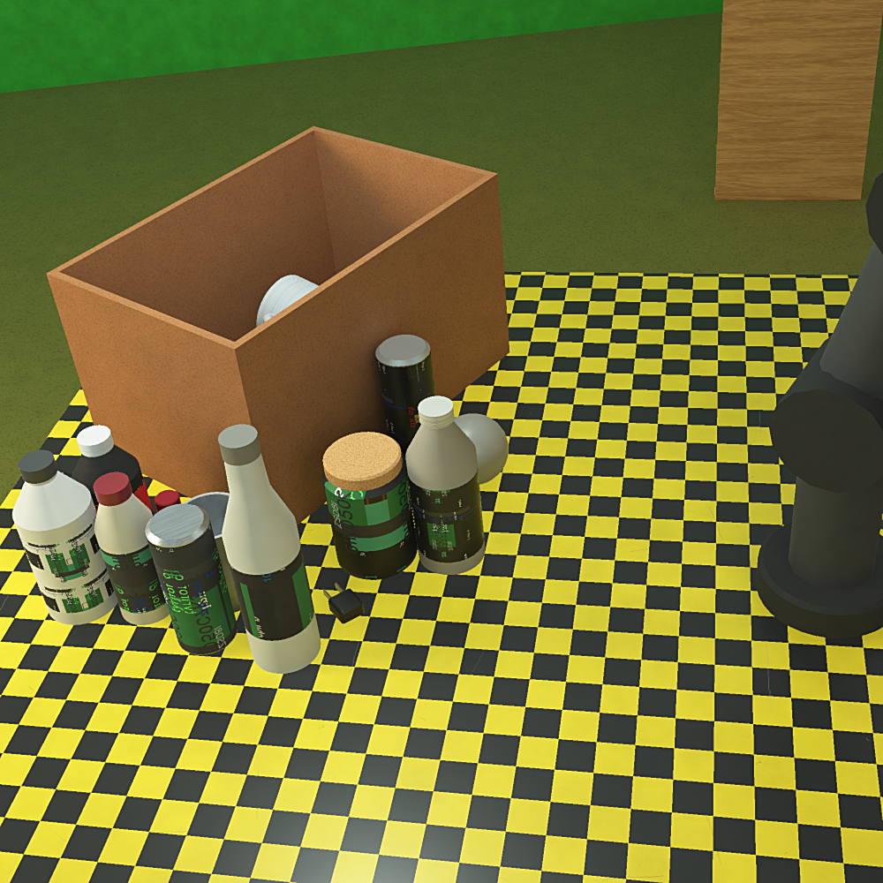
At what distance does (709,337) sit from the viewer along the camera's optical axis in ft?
4.731

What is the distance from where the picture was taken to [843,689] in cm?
102.5

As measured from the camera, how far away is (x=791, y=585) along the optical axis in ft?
3.520

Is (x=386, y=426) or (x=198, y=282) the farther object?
(x=198, y=282)

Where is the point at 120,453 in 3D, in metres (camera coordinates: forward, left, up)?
(1.169, 0.292, -0.011)

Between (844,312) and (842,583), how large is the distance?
0.807 feet

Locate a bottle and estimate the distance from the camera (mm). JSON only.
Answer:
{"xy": [128, 550], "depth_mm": 1101}

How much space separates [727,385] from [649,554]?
11.00 inches

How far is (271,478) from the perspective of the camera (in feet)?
3.910

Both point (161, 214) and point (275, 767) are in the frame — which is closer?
point (275, 767)

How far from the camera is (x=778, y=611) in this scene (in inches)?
42.56

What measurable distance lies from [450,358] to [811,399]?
0.494 m

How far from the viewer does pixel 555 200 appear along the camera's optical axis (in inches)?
122.89

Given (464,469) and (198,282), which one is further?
(198,282)

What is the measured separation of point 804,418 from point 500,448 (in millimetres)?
349

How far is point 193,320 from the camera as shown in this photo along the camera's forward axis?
1399 millimetres

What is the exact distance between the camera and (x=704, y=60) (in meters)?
3.742

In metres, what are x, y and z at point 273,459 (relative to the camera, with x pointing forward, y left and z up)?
(1.185, 0.155, -0.017)

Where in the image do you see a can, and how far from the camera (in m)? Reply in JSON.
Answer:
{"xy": [404, 384], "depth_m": 1.229}
